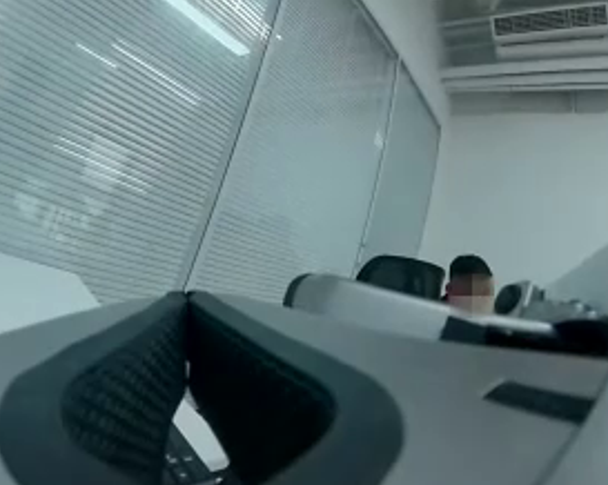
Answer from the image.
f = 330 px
the spot at pixel (x=428, y=150) depth (from camera) (cm) = 264
greater camera distance (the spot at pixel (x=415, y=103), the spot at pixel (x=301, y=41)) = spot at pixel (x=415, y=103)
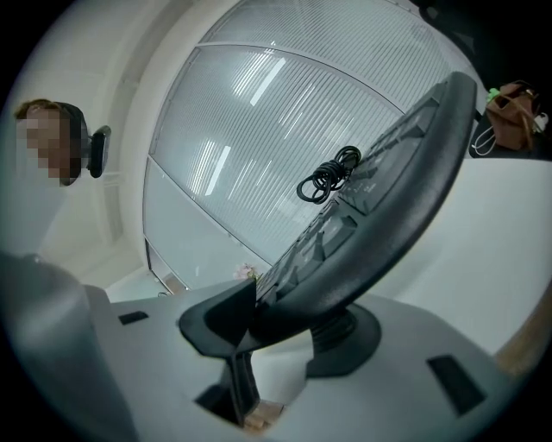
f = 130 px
the spot at pixel (x=282, y=137) depth (from camera) (cm) = 55
greater camera distance (the spot at pixel (x=273, y=97), the spot at pixel (x=214, y=233)) = spot at pixel (x=214, y=233)
